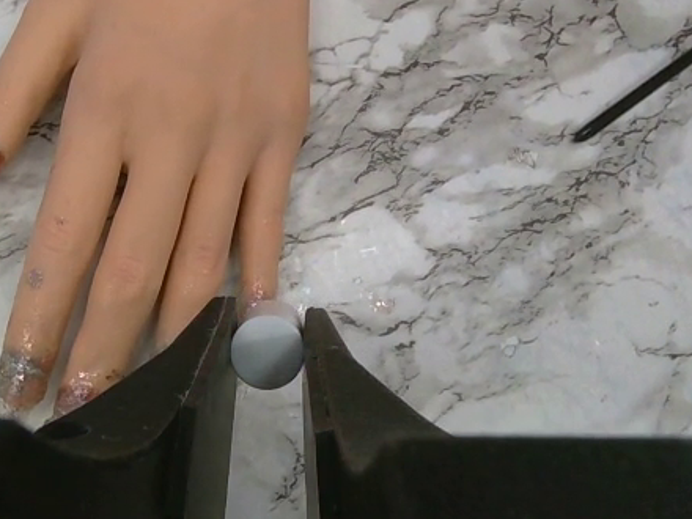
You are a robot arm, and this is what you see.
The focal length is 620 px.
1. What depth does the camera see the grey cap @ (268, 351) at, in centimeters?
13.0cm.
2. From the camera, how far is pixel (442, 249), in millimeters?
212mm.
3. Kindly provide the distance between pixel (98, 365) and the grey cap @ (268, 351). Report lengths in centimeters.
5.6cm.
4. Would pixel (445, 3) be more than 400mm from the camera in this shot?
No.
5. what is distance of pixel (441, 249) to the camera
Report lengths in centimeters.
21.2cm.
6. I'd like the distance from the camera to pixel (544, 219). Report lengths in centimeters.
22.6cm.
